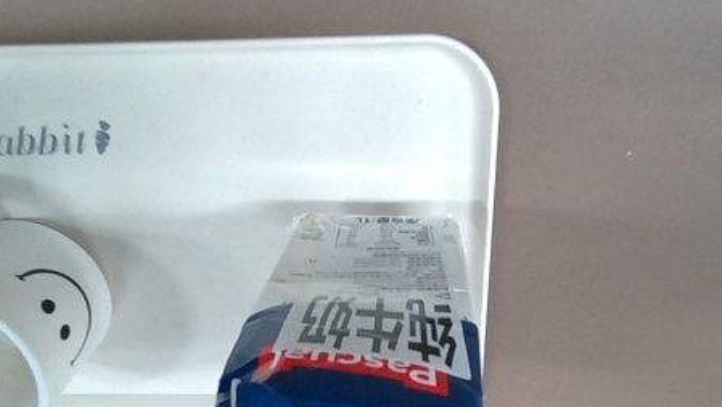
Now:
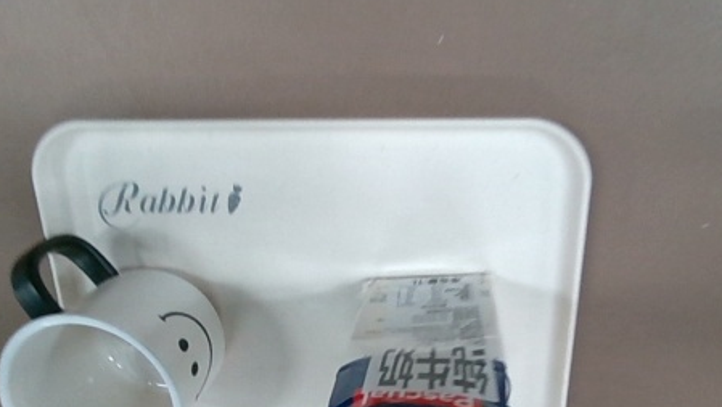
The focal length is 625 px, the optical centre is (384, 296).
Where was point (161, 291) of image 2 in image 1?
[22, 246]
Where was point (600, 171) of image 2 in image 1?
[511, 93]
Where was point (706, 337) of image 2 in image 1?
[630, 272]
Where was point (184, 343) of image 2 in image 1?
[49, 304]
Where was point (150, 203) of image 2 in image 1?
[6, 144]
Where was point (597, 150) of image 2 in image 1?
[506, 69]
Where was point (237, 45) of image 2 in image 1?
out of view
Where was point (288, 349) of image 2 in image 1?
[183, 303]
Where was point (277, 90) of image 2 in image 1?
[137, 6]
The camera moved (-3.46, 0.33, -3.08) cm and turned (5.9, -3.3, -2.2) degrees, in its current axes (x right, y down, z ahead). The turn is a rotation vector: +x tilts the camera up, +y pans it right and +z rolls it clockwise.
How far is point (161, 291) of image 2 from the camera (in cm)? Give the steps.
In image 1: (22, 246)
Lens distortion: small
With the camera's turn undone = (22, 246) rotated by (-5.9, 3.3, 2.2) degrees = (71, 298)
Parallax in x = 71 - 161 = -90 px
Pixels from centre = 71 - 384 = -313 px
Depth = (focal length * move right - pixels from centre * move ahead) / parallax = (625 * (-3.46) - (-313) * (-3.08)) / (-90) = (-2162.5 - 964.04) / (-90) = -3126.54 / (-90) = 34.7 cm
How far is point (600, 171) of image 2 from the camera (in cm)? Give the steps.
In image 1: (511, 93)
Lens distortion: small
With the camera's turn undone = (511, 93) rotated by (-5.9, 3.3, 2.2) degrees = (551, 165)
Parallax in x = 551 - 600 = -49 px
Pixels from centre = 551 - 384 = 167 px
Depth = (focal length * move right - pixels from centre * move ahead) / parallax = (625 * (-3.46) - 167 * (-3.08)) / (-49) = (-2162.5 - (-514.36)) / (-49) = -1648.14 / (-49) = 33.6 cm
